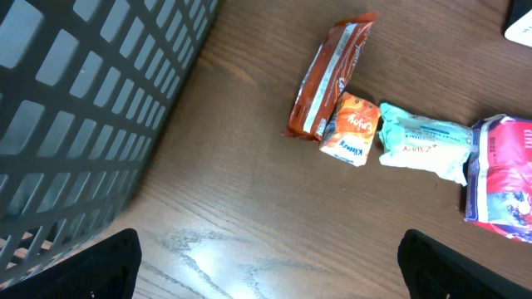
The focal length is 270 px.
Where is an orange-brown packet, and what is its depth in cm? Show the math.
Position in the image: (327, 75)
Opposite edges: (311, 65), (347, 82)
Size in the image = √((347 − 311)² + (82 − 65)²) = 40 px
Actual size ≈ 4.7 cm
Depth = focal length × actual size / size in the image = 270 × 4.7 / 40 = 31.7 cm
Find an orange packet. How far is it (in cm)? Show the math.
Position in the image: (352, 125)
Opposite edges: (340, 158), (363, 100)
Size in the image = √((363 − 340)² + (158 − 100)²) = 62 px
Actual size ≈ 7.3 cm
Depth = focal length × actual size / size in the image = 270 × 7.3 / 62 = 31.8 cm
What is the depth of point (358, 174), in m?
0.336
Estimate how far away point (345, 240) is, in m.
0.328
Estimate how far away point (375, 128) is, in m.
0.309
